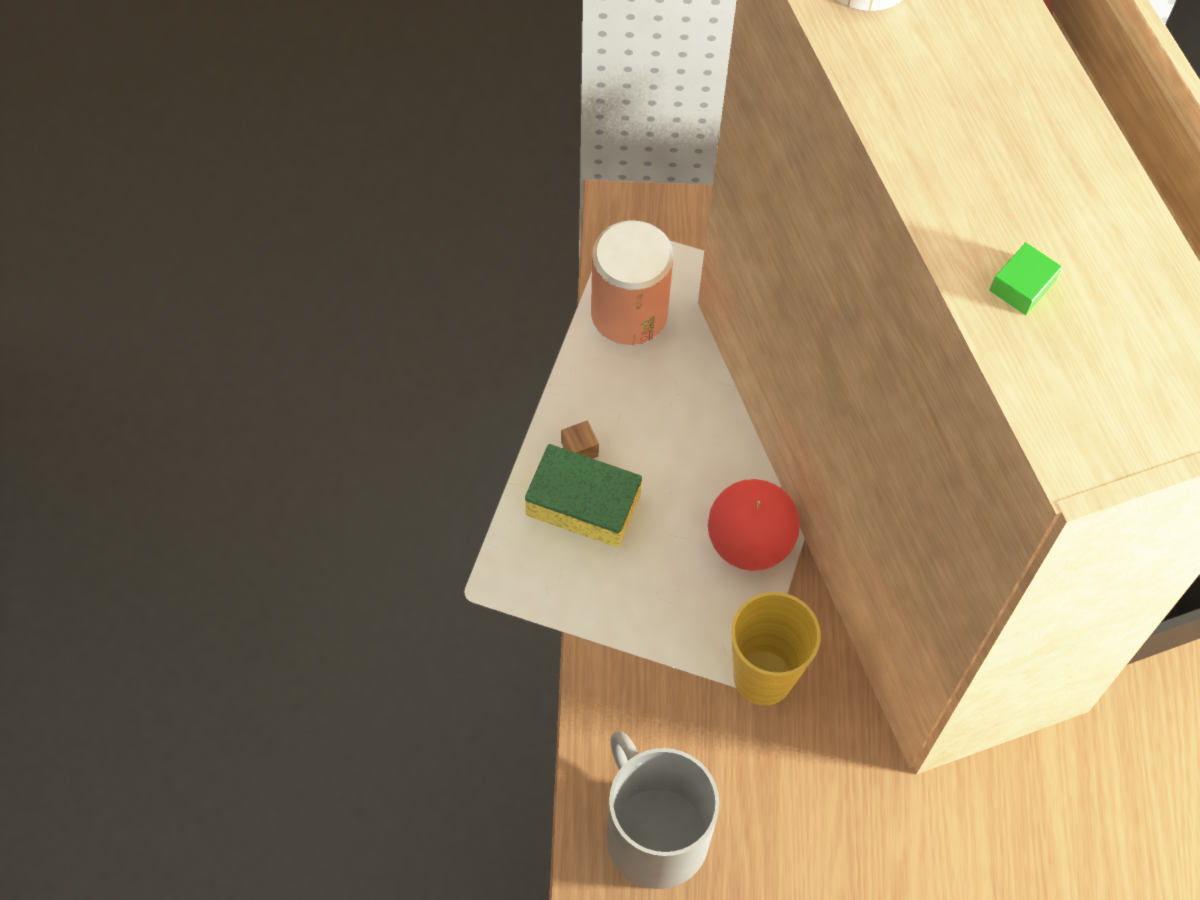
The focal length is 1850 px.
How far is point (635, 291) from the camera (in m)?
1.671
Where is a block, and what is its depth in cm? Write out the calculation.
Pixel: (1025, 278)
Edge pixels: (1008, 303), (1042, 253)
Size in the image = √((1042 - 1008)² + (303 - 253)²) = 60 px
True size ≈ 3.9 cm
Distance = focal length × true size / size in the image = 1850 × 3.9 / 60 = 120.2 cm
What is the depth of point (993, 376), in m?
1.154
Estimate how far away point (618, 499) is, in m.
1.649
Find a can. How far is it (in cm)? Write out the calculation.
Pixel: (631, 282)
Edge pixels: (592, 281), (670, 284)
Size in the image = √((670 - 592)² + (284 - 281)²) = 78 px
True size ≈ 7.1 cm
Distance = focal length × true size / size in the image = 1850 × 7.1 / 78 = 168.4 cm
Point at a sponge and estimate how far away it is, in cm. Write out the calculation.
Pixel: (583, 495)
Edge pixels: (533, 477), (632, 512)
Size in the image = √((632 - 533)² + (512 - 477)²) = 105 px
True size ≈ 9.5 cm
Distance = focal length × true size / size in the image = 1850 × 9.5 / 105 = 167.4 cm
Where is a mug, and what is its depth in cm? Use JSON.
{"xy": [659, 814], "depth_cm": 155.7}
